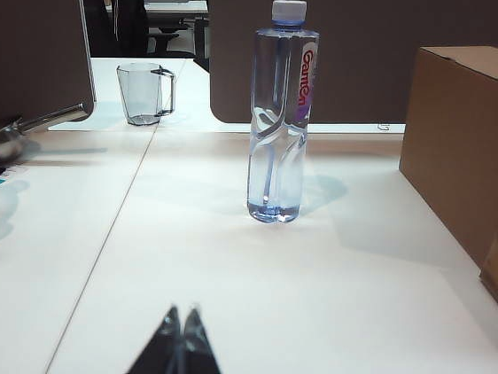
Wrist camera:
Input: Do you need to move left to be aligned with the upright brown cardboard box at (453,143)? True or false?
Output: False
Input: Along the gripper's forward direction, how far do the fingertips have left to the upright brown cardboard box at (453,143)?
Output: 32.6 cm along the approach axis.
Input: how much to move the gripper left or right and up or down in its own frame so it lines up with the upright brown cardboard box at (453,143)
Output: You'd move 25.3 cm to the right and 11.2 cm down.
